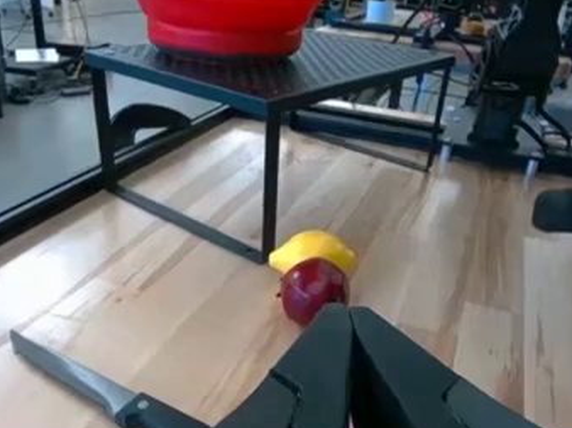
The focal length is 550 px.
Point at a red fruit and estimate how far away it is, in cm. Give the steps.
Pixel: (315, 281)
Edges: (283, 305), (341, 271)
Size in the image = sqrt((341 - 283)^2 + (305 - 271)^2) = 67 px
Physical size: about 4.7 cm
Depth = focal length * physical size / size in the image = 550 * 4.7 / 67 = 38.6 cm
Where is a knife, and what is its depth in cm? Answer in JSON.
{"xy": [139, 410], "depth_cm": 29.2}
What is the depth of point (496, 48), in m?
0.643
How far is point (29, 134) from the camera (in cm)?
320.8
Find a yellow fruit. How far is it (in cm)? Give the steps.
Pixel: (315, 242)
Edges: (273, 252), (352, 252)
Size in the image = 352 - 273 = 79 px
Physical size: about 6.2 cm
Depth = focal length * physical size / size in the image = 550 * 6.2 / 79 = 43.2 cm
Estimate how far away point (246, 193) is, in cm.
58.5
